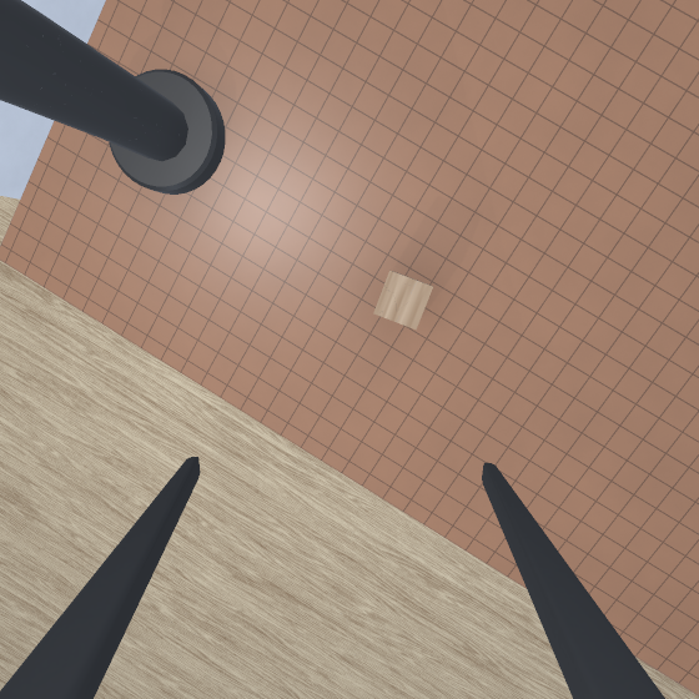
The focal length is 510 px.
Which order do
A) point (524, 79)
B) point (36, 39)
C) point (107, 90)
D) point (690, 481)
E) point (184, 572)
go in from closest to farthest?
point (36, 39), point (107, 90), point (524, 79), point (690, 481), point (184, 572)

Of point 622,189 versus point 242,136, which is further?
point 242,136

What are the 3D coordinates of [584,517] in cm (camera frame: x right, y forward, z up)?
(18.9, 41.2, -13.5)

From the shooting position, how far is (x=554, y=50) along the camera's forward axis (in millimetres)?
368

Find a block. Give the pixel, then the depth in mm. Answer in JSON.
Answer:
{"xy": [403, 300], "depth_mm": 374}

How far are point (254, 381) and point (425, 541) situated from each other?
112.7 centimetres

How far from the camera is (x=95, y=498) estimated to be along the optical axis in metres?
1.52

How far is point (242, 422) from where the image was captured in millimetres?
1425

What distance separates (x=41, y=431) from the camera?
1.51m

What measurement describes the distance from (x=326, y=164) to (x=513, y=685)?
5.137ft

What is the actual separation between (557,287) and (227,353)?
0.27 metres

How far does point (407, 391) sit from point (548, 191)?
0.19 meters

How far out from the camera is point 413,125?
1.273 ft

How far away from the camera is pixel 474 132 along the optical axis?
1.256 ft

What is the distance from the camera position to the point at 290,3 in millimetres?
387

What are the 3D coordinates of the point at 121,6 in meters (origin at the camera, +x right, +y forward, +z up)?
(-0.180, 0.404, 0.270)

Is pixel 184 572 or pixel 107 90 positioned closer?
pixel 107 90

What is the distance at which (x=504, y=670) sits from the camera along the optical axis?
142.5cm
